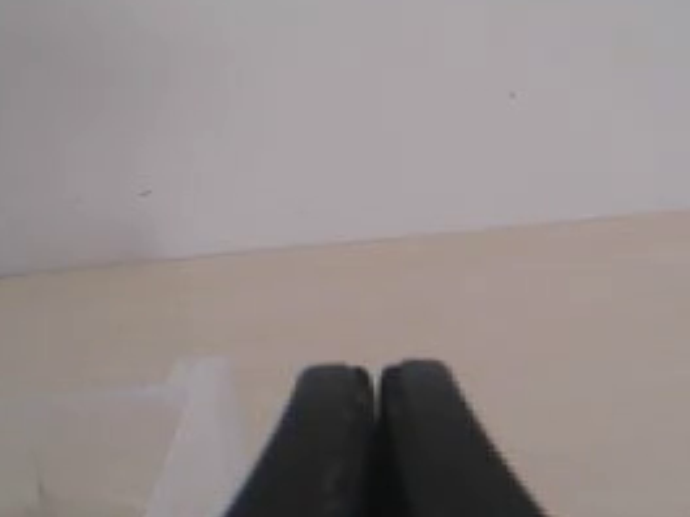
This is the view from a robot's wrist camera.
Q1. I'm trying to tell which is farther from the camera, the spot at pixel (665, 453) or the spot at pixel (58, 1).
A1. the spot at pixel (58, 1)

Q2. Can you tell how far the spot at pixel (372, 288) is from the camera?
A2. ~67.6 centimetres

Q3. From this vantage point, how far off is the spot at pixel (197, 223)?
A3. ~71.8 centimetres

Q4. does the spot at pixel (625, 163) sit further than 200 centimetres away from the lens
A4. no

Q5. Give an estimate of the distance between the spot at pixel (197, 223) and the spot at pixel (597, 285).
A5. ~22.1 centimetres

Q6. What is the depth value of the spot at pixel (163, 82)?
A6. ~67.6 centimetres

